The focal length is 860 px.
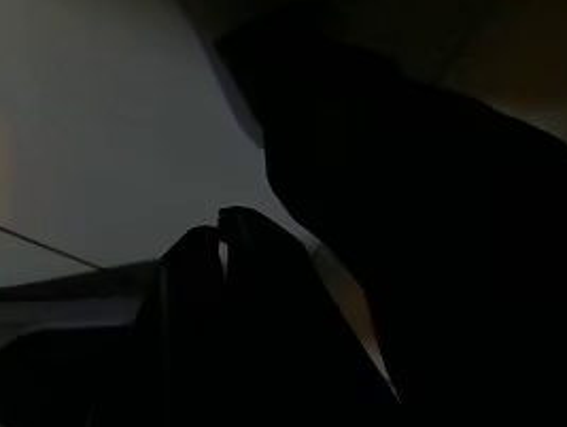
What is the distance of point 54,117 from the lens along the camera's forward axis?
23.34 inches

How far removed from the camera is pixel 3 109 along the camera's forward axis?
0.579m

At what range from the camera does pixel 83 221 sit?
0.649 meters

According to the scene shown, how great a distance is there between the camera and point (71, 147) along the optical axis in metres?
0.610

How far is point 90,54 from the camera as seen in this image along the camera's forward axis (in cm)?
57.2

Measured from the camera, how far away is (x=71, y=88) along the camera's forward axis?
1.913 feet

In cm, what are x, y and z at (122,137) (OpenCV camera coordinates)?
(-11.7, -5.6, 61.5)

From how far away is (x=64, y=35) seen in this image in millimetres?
559

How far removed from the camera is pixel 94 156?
61.9cm

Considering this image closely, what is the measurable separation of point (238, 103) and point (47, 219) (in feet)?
0.603

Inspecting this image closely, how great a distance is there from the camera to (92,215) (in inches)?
25.48

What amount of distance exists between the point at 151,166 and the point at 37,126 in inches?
3.60

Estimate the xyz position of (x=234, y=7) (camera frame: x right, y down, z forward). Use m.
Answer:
(-0.030, -0.127, 0.522)

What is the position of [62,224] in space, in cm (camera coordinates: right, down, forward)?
(-16.8, 0.8, 64.5)

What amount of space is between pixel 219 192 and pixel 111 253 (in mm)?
99
